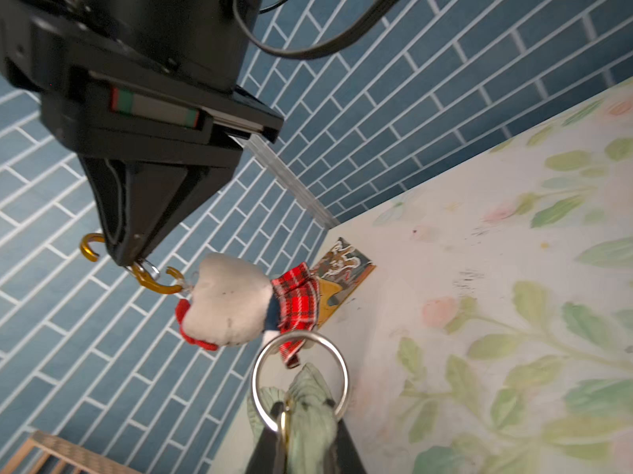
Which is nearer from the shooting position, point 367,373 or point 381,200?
point 367,373

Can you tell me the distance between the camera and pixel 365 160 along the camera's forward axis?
659mm

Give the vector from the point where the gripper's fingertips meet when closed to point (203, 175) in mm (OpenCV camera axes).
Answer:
(-44, -81, 22)

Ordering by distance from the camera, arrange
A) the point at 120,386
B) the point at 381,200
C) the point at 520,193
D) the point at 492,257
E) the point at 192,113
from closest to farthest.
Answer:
the point at 192,113 < the point at 492,257 < the point at 520,193 < the point at 120,386 < the point at 381,200

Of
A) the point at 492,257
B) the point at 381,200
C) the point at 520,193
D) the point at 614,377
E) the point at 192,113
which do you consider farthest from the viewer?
the point at 381,200

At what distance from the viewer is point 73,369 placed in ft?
1.345

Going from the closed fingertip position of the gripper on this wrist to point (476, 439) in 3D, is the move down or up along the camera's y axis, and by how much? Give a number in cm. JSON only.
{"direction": "down", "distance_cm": 10.6}

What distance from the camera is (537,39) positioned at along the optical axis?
0.411 m

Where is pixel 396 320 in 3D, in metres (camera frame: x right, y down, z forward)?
(0.112, 0.112, 0.374)

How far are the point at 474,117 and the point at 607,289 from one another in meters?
0.364

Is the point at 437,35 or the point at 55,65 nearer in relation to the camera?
the point at 55,65

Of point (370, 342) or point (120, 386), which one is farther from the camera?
point (120, 386)

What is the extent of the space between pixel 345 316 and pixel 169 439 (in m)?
0.393

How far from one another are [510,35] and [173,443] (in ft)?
2.762

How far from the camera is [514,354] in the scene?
9.71 inches

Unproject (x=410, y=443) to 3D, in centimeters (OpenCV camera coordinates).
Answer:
(9.3, 19.2, 25.6)

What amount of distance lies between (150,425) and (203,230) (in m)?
0.370

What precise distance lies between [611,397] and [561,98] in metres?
0.430

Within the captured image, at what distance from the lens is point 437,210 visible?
0.481 meters

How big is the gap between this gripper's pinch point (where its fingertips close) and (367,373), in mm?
291

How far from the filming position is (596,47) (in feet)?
1.295

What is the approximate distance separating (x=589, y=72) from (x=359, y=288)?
0.443m

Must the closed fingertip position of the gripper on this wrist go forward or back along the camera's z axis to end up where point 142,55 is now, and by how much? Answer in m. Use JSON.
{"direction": "back", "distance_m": 0.017}

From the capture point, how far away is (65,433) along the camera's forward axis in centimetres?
38.1

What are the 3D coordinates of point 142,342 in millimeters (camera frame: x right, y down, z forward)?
(-332, 189, 481)

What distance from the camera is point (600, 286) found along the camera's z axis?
23.9 cm

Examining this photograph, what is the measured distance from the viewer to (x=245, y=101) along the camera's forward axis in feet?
0.361
